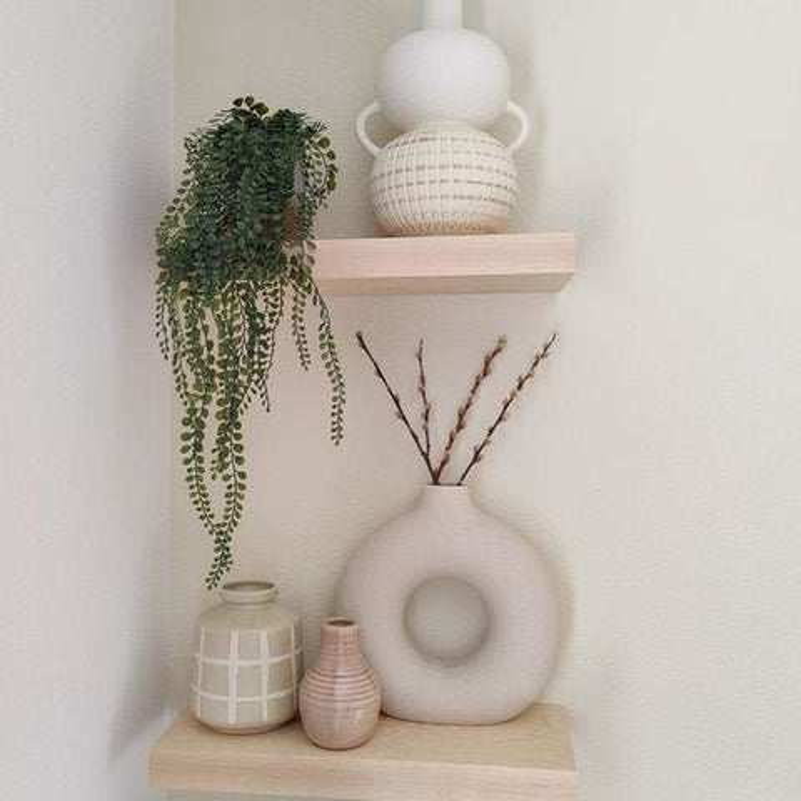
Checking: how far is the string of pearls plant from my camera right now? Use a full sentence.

From the look of it, the string of pearls plant is 4.4 ft from the camera.

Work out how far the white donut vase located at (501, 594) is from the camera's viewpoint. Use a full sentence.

The scene depth at the white donut vase located at (501, 594) is 4.6 ft.

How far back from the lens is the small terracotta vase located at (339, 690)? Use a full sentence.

The small terracotta vase located at (339, 690) sits 4.4 ft from the camera.

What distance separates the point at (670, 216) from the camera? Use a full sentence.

The point at (670, 216) appears at a camera distance of 4.8 ft.

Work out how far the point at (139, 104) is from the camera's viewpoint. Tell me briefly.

The point at (139, 104) is at a depth of 4.8 ft.

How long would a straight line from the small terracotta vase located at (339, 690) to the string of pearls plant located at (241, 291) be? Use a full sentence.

distance from the small terracotta vase located at (339, 690) to the string of pearls plant located at (241, 291) is roughly 1.4 ft

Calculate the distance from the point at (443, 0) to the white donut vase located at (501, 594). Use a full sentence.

The point at (443, 0) and the white donut vase located at (501, 594) sit about 2.1 ft from each other.

